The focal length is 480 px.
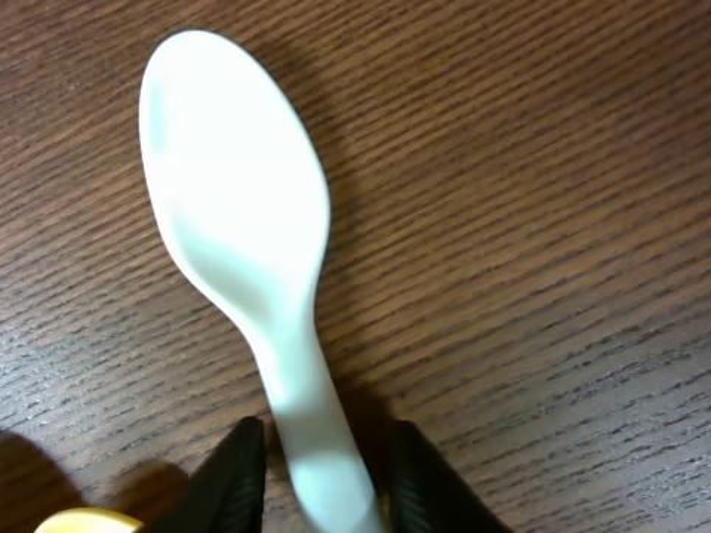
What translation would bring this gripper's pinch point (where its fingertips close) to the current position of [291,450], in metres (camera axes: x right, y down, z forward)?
(-0.007, 0.002, 0.000)

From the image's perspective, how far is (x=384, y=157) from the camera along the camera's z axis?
101 mm

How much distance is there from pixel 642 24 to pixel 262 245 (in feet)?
0.293

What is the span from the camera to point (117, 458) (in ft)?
0.331

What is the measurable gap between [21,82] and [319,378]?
0.092m

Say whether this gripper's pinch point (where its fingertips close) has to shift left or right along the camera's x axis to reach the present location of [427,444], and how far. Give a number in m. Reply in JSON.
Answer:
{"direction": "right", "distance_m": 0.018}

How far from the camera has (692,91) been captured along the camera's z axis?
10.1 centimetres

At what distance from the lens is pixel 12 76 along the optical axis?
10.1cm

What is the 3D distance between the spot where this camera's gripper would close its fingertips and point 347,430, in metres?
0.005

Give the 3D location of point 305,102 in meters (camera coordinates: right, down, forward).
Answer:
(-0.011, -0.035, 0.101)

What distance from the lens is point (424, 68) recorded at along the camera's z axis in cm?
10.1

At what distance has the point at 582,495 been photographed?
0.331ft

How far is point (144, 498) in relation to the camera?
0.101 m

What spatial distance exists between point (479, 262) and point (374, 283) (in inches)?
0.87

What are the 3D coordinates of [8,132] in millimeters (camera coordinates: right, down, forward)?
(-77, -30, 101)

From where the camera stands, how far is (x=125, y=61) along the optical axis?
10.1cm

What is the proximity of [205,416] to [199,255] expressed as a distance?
35 millimetres

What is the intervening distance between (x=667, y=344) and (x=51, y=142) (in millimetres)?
137

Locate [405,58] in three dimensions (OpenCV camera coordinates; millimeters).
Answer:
(10, -44, 101)

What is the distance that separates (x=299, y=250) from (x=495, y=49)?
0.191 feet

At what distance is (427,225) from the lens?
0.331 feet

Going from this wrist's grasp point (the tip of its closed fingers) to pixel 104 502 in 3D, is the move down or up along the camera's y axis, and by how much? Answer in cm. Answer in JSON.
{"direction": "down", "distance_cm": 1.7}
